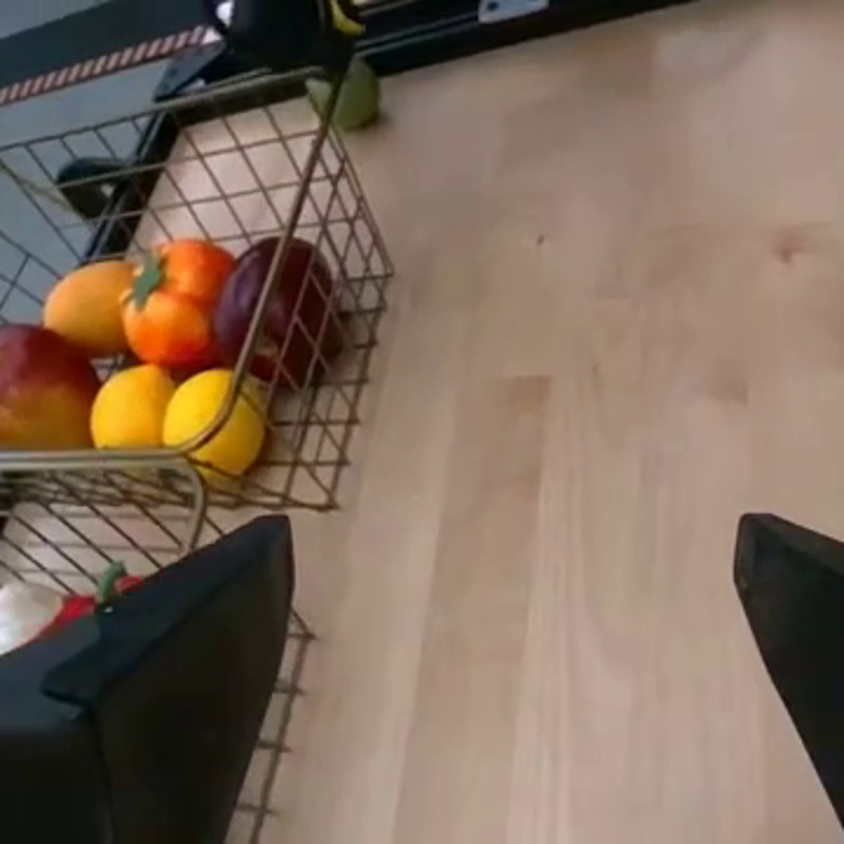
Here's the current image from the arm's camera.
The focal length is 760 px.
From the camera's view, which side of the lemon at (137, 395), right or left, is nearer to the gripper? Answer in JSON.
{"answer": "right"}

To place a caption next to the dark red apple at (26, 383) outside the gap between the dark red apple and the gripper, should it sit to the left or right of the dark red apple? Answer in JSON.
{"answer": "left"}

